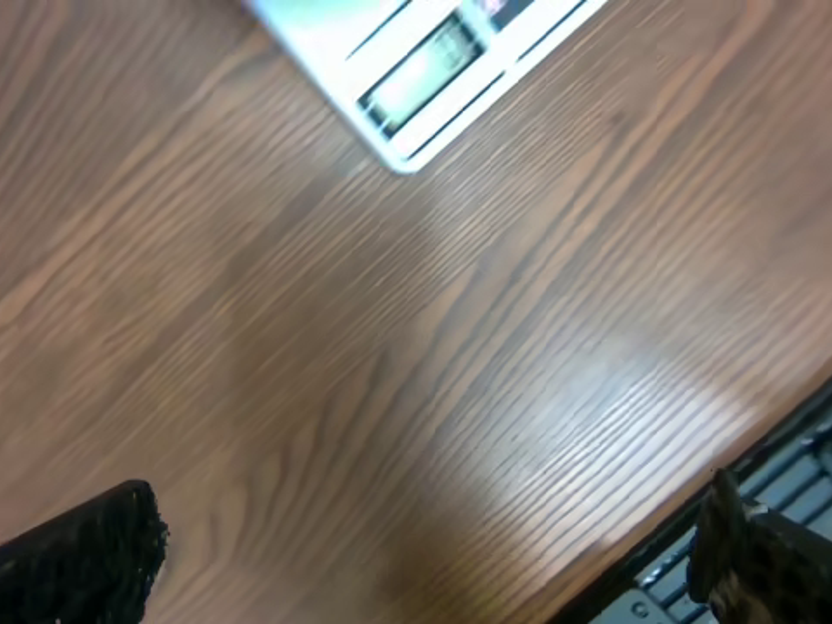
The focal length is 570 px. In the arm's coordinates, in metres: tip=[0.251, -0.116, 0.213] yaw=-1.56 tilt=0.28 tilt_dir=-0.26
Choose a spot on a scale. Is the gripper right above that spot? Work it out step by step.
Scale: at (413, 63)
Spot straight below the gripper: (405, 300)
Gap right in the picture ≈ 0.003 m
Gap up in the picture ≈ 0.120 m
Picture right, in the arm's axes = (cos(yaw), sin(yaw)) = (cos(-1.56), sin(-1.56)) = (0.011, -1.000)
Picture up, in the arm's axes = (-sin(yaw), cos(yaw)) = (1.000, 0.011)
Move = gap right × picture right + gap up × picture up = 0.003 × (0.011, -1.000) + 0.120 × (1.000, 0.011) = (0.120, -0.002) m
Target = tip + move = (0.251, -0.116) + (0.120, -0.002) = (0.371, -0.118) m
Length of the move = √(0.120² + (-0.002)²) = 0.120 m
Lined up (within 0.02 m)? 0.120 ≥ 0.02, so no
